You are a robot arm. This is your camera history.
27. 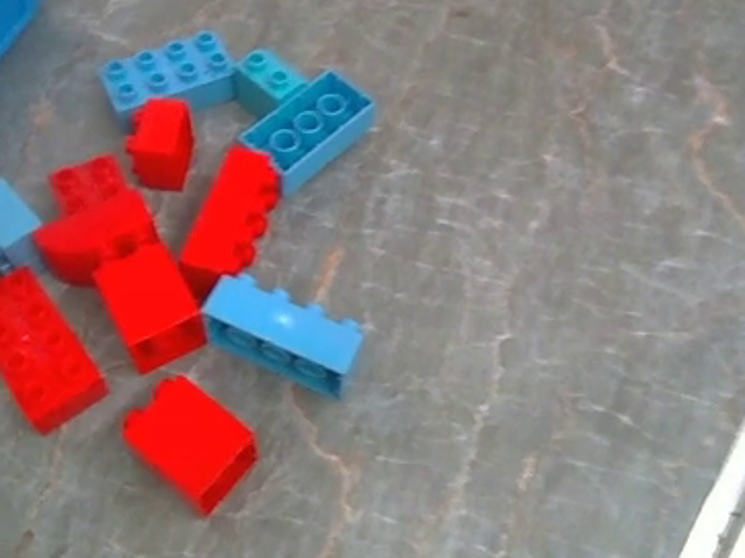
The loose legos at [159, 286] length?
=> 4.8 centimetres.
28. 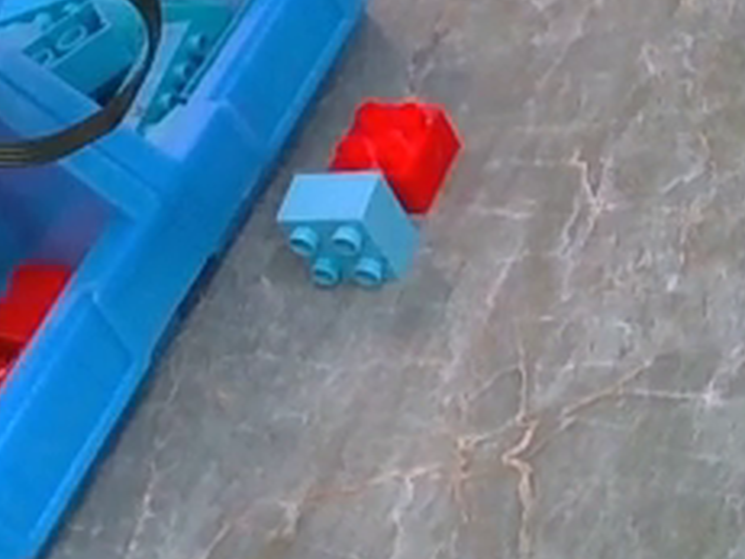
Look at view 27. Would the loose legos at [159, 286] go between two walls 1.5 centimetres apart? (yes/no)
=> No.
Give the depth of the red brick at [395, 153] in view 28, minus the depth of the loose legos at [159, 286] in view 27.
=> 8.6 centimetres.
